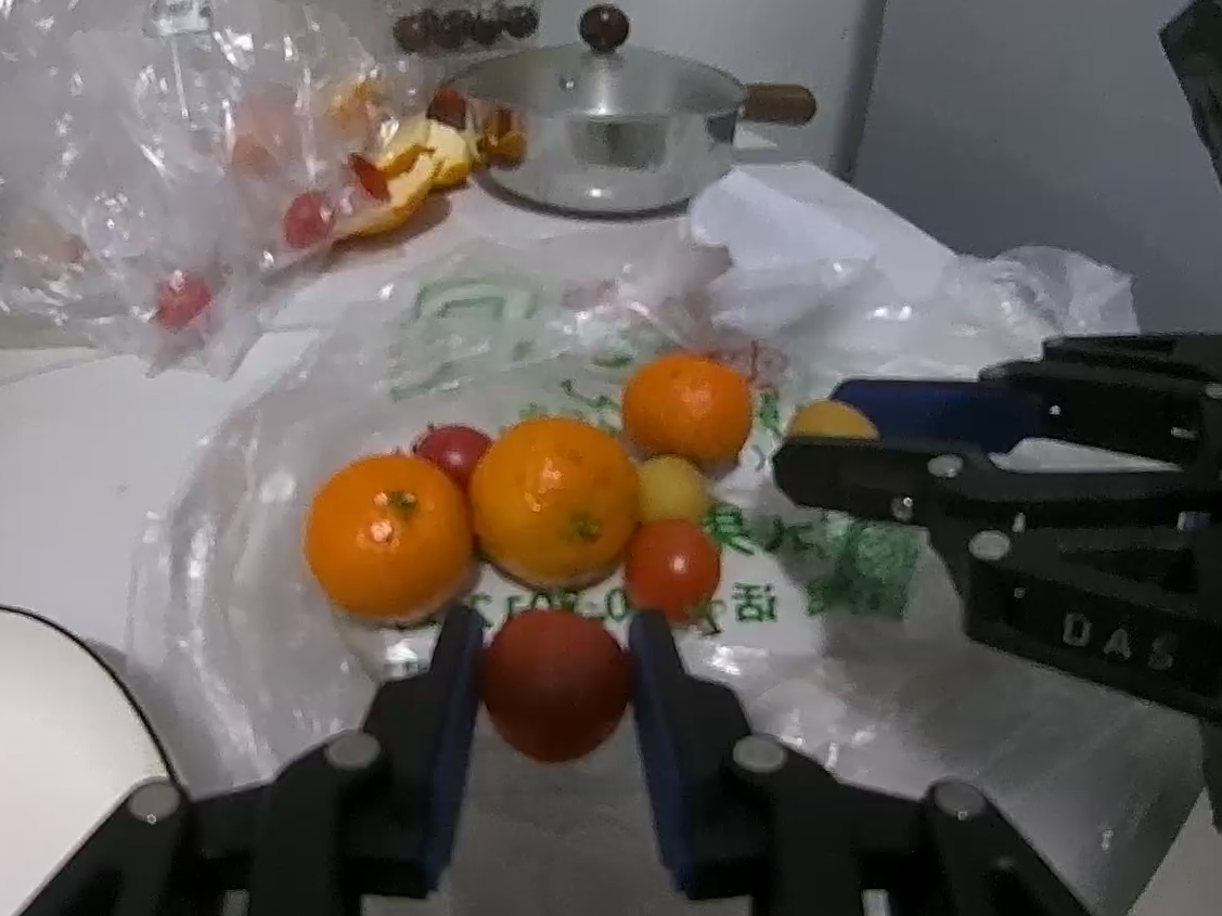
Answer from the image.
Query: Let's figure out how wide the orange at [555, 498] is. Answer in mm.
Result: Probably around 43 millimeters.
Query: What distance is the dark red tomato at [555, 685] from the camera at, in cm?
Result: It's about 11 centimeters away.
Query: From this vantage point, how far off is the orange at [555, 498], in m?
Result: About 0.16 meters from the camera.
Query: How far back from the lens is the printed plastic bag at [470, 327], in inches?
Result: The camera is 8 inches from the printed plastic bag at [470, 327].
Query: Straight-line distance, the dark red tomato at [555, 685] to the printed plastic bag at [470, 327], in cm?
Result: That's roughly 12 centimeters.
